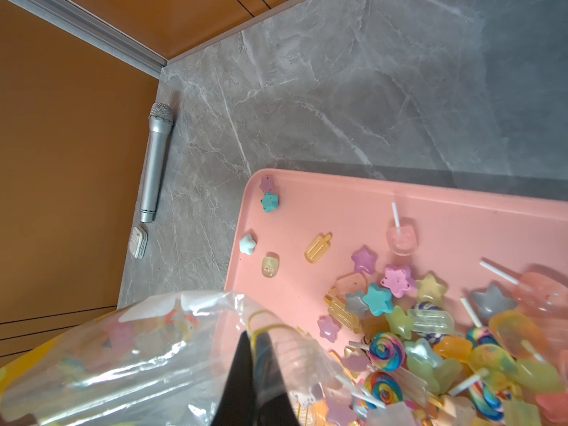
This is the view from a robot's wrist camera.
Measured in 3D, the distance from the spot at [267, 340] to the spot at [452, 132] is 8.1 inches.
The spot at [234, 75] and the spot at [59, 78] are 15.6 inches apart.
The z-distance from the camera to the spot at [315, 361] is 3.7 inches.
